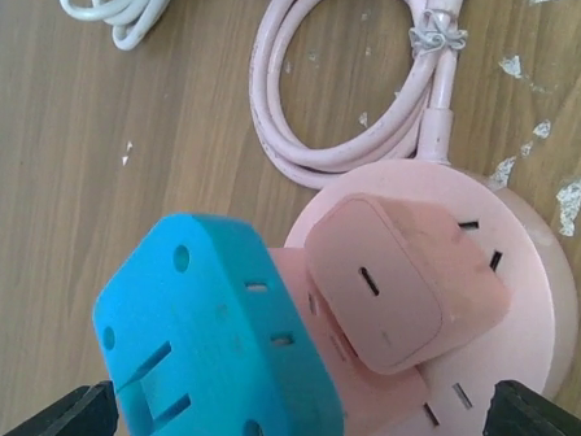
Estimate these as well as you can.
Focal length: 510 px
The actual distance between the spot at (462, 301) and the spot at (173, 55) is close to 23.6 centimeters.
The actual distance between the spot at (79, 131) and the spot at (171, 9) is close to 11.8 centimeters.
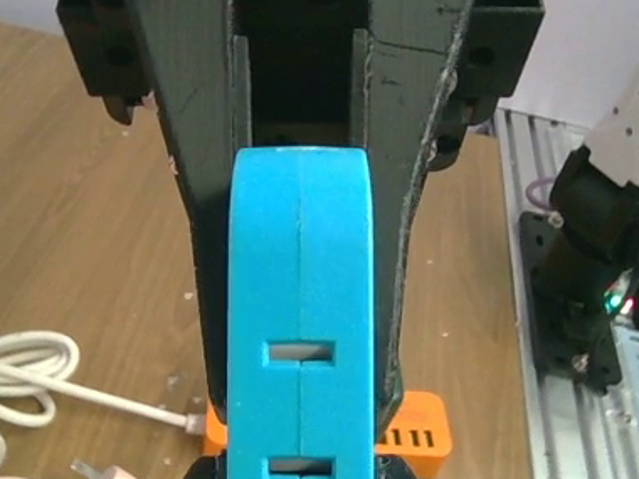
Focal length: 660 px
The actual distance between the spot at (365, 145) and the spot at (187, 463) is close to 35.7 centimeters.
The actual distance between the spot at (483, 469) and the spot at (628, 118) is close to 26.4 centimeters.
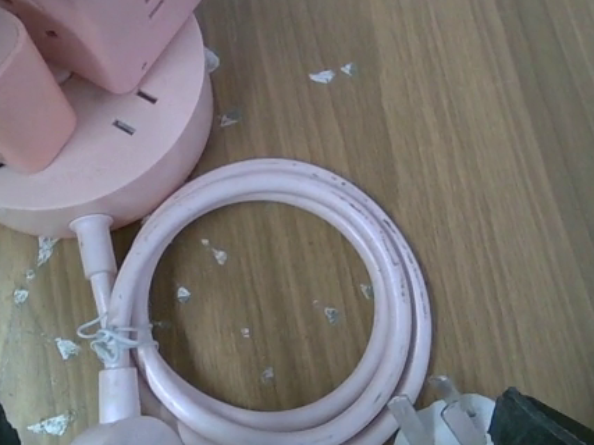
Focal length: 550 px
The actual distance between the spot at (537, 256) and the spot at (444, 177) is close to 4.2 centimeters.
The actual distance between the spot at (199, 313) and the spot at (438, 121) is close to 11.4 centimeters.
